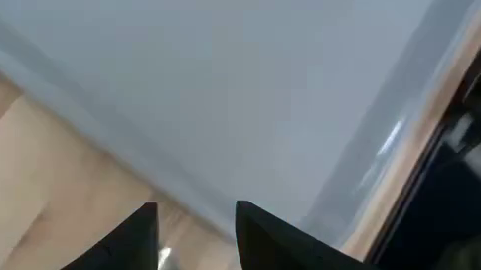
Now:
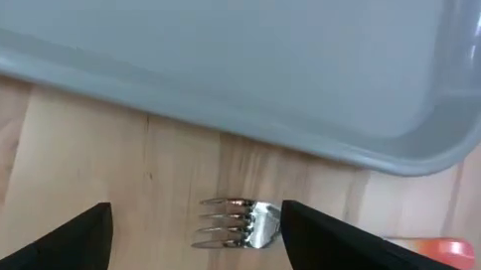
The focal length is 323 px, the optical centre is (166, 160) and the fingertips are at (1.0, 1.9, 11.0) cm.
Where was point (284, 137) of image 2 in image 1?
[200, 207]
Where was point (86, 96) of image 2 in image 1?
[65, 123]
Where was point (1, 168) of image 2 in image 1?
out of view
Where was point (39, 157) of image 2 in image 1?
[2, 150]
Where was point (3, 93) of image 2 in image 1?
out of view
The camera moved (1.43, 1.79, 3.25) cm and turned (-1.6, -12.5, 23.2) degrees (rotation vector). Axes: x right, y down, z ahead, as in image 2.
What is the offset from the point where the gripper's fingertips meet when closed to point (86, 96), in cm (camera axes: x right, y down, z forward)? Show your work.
In image 1: (65, 123)
Lens distortion: small
With the camera's turn undone = (65, 123) rotated by (1.6, 12.5, -23.2) degrees = (129, 143)
Disparity in y = 143 - 96 = 47 px
Pixels from centre = 143 - 160 = -17 px
Depth = (focal length * move down - pixels from centre * move ahead) / disparity = (323 * 1.79 - (-17) * 3.25) / 47 = (578.17 - (-55.25)) / 47 = 633.42 / 47 = 13.5 cm
Right of the camera = (x - centre x) * depth / focal length = (86 - 166) * 13.5 / 323 = -3.3 cm
Down from the camera = (y - centre y) * depth / focal length = (96 - 160) * 13.5 / 323 = -2.7 cm
Offset = (right, down, depth) - fingertips = (-3.3, -2.7, 13.5) - (1.0, 1.9, 11.0) = (-4.3, -4.6, 2.5) cm
Between the fingers? no
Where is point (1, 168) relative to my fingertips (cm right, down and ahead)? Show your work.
In image 1: out of view, so can't triangulate
Depth by eye: about 14.3 cm
Right of the camera = (x - centre x) * depth / focal length = (1 - 166) * 14.3 / 323 = -7.3 cm
Down from the camera = (y - centre y) * depth / focal length = (168 - 160) * 14.3 / 323 = 0.4 cm
Offset = (right, down, depth) - fingertips = (-7.3, 0.4, 14.3) - (1.0, 1.9, 11.0) = (-8.3, -1.5, 3.3) cm
Between the fingers? no
